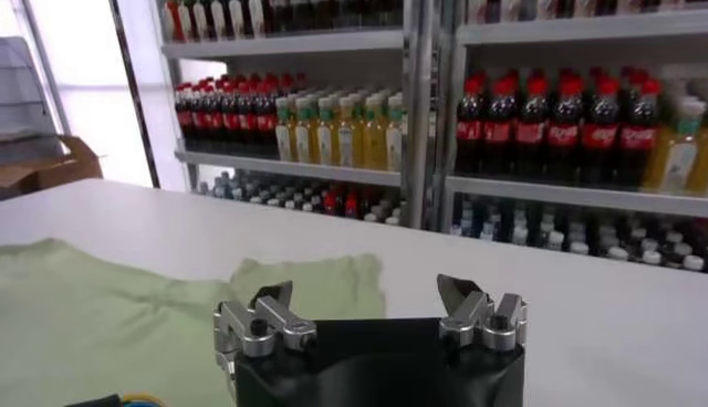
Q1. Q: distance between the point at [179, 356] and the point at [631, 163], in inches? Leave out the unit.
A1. 36.1

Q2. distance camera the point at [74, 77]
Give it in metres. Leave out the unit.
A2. 2.429

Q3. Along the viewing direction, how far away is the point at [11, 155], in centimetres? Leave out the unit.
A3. 251.0

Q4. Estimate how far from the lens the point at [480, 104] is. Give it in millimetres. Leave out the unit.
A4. 878

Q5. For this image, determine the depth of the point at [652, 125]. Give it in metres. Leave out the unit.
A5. 0.752

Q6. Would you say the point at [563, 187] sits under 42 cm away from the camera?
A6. No.

